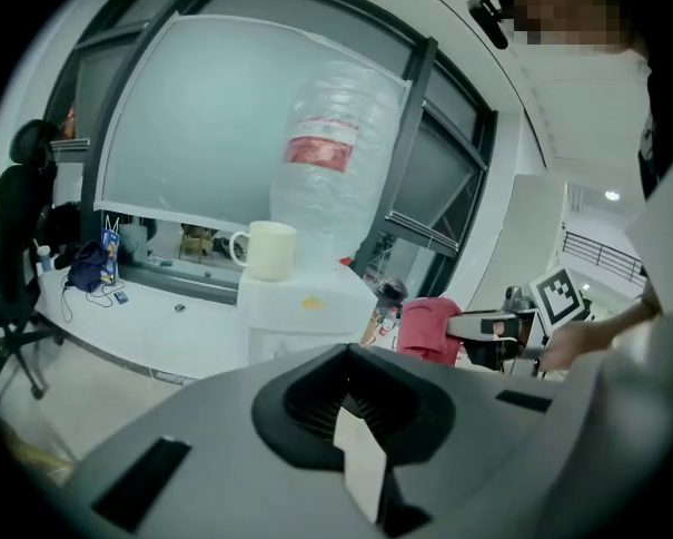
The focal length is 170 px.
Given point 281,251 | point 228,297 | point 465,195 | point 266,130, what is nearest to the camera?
point 281,251

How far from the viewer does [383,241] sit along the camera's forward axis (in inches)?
52.11

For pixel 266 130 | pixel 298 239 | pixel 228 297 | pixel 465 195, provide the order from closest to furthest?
pixel 298 239 < pixel 266 130 < pixel 228 297 < pixel 465 195

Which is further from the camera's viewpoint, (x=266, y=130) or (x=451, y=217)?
(x=451, y=217)

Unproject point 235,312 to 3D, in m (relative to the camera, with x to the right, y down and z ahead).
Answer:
(-0.538, 0.230, 0.810)

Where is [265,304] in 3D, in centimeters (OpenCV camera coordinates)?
(-13.0, 6.5, 29.3)

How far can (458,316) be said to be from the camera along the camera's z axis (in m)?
0.194

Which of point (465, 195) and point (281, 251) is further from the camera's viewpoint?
point (465, 195)

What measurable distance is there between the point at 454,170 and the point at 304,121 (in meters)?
1.421

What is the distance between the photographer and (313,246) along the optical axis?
13.30 inches

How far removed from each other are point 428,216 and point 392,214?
0.489m

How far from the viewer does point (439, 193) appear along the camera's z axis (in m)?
1.131

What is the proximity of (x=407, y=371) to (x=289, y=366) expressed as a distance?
2.28 inches

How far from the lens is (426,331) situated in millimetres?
206

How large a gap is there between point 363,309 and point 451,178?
141.8cm

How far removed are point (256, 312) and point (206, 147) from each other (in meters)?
0.878

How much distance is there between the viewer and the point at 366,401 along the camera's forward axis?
0.288ft

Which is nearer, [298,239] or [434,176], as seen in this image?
[298,239]

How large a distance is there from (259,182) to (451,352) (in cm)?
95.3

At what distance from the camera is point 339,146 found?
0.268 metres

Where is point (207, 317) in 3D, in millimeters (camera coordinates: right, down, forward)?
(-626, 239, 693)

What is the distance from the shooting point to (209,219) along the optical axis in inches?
28.77

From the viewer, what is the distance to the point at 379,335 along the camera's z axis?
0.985m
